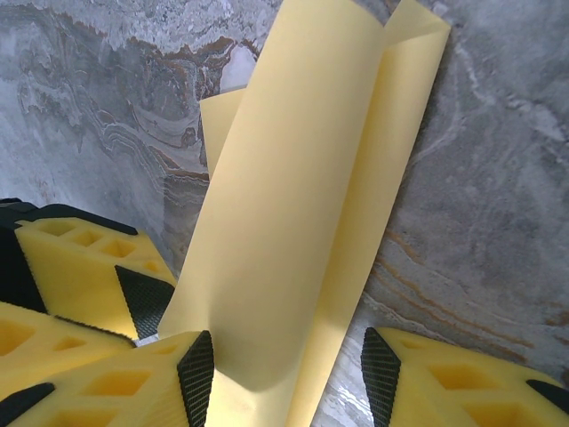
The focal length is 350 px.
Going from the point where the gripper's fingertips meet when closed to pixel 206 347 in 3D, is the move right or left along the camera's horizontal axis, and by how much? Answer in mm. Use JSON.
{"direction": "left", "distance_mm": 22}

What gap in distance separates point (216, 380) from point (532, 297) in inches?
3.38

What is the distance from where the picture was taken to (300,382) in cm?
10.5

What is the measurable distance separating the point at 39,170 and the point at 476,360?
284mm

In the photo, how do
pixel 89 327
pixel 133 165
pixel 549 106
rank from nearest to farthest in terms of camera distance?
pixel 549 106 → pixel 89 327 → pixel 133 165

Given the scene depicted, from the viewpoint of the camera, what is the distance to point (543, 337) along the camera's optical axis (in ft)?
0.223

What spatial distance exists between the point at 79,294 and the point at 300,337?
0.263 feet

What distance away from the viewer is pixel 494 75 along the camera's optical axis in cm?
6.4

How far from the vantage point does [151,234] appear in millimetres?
160

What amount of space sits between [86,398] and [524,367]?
8.2 centimetres

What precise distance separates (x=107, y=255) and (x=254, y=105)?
0.076 meters

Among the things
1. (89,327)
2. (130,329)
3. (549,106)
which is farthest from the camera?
(130,329)

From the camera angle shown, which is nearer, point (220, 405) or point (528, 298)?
point (528, 298)

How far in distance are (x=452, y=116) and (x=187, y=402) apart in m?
0.083

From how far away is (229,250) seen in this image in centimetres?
9.3

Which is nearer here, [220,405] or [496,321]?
[496,321]

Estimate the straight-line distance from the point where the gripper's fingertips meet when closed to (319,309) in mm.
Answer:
13

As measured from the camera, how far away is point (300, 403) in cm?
10.9

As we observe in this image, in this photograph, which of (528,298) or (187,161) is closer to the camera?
(528,298)

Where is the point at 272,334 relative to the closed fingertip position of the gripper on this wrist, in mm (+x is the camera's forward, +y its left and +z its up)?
(1, 5, 3)

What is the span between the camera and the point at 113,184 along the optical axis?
17.5 cm

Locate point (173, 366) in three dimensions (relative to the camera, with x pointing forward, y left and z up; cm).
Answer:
(7.0, 2.3, -3.1)

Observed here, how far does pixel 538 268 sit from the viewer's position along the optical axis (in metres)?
0.066

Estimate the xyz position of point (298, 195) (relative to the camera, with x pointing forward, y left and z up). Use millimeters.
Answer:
(83, -3, 4)

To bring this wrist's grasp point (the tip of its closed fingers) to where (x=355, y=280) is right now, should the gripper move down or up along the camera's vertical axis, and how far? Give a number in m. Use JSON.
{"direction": "up", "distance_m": 0.018}

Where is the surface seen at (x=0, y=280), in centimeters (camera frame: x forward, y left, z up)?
(12.4, 10.3, -2.4)

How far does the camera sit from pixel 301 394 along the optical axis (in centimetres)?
10.7
